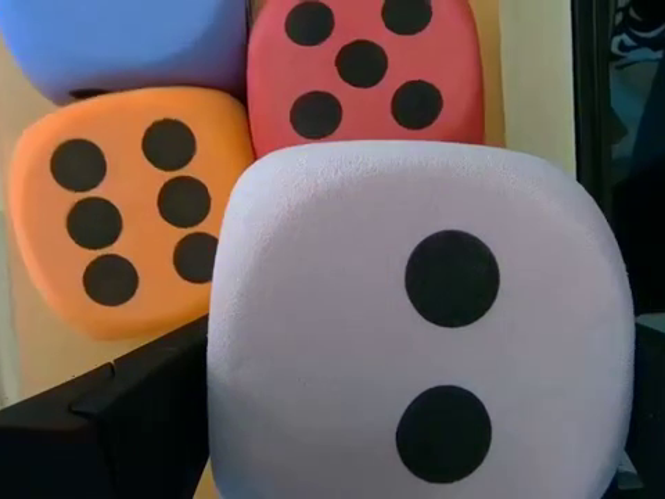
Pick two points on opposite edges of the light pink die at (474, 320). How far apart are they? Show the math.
Actual size ≈ 8.0 cm
Edges: (209, 320), (632, 320)
Size in pixels = 632 - 209 = 423 px
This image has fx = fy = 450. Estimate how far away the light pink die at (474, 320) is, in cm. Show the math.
Depth = focal length · actual size / size in pixels = 450 · 8.0 / 423 = 8.5 cm
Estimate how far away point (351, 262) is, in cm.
8.3
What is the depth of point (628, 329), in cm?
8.6
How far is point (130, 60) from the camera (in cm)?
15.0
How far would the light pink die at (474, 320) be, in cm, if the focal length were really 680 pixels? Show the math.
Depth = focal length · actual size / size in pixels = 680 · 8.0 / 423 = 12.9 cm
